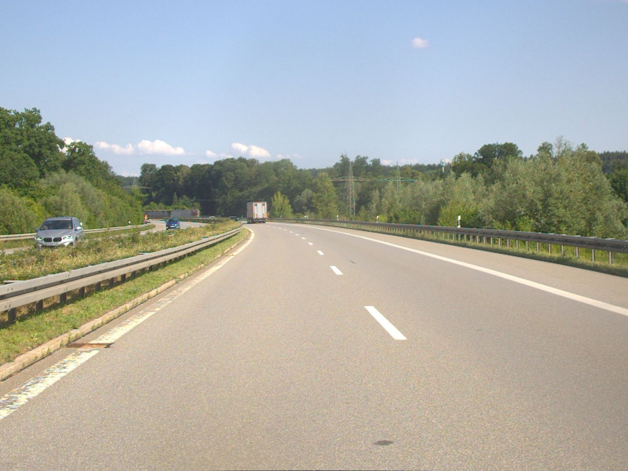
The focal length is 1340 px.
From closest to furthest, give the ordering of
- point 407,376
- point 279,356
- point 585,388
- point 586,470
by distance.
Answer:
point 586,470, point 585,388, point 407,376, point 279,356

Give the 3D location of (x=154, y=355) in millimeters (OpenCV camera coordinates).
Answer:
(-1756, 1315, 14789)

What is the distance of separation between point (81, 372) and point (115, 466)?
512 centimetres

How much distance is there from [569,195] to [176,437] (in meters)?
64.8

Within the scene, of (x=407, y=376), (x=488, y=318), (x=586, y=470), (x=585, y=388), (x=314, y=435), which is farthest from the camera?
(x=488, y=318)

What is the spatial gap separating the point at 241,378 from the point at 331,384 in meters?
1.00

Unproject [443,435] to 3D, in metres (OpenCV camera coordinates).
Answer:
(0.90, 1.38, 9.40)

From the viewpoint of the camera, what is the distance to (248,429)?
9611mm

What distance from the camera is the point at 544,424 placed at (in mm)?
9903

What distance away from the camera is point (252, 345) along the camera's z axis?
52.0 ft

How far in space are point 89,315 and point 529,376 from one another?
8.21 metres

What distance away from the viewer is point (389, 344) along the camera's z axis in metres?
15.9

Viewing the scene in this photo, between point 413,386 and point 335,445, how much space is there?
325 centimetres

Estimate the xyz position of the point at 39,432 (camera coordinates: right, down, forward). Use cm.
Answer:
(-196, 140, 957)

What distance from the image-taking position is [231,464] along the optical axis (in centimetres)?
831

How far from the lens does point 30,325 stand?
16749 mm

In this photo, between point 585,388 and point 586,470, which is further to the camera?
point 585,388

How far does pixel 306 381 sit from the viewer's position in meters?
12.4

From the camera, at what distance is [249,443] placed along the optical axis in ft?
29.7

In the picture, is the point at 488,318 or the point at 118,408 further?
the point at 488,318

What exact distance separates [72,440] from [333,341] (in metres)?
7.39

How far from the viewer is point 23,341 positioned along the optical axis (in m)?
15.2

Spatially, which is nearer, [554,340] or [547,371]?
[547,371]
